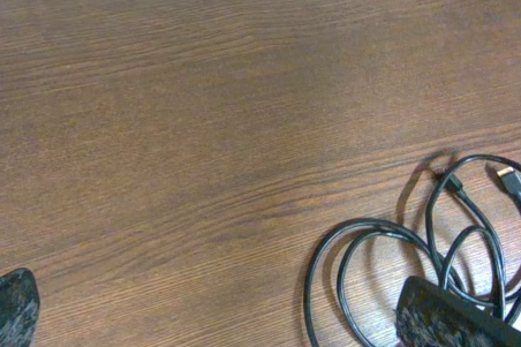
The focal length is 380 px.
Centering the tool tip on the black connector at (x=507, y=175) calls for a sideways translation of 28.0cm to the right.
The approach-axis offset between the TCP and the black connector at (x=507, y=175) is 25.3cm.
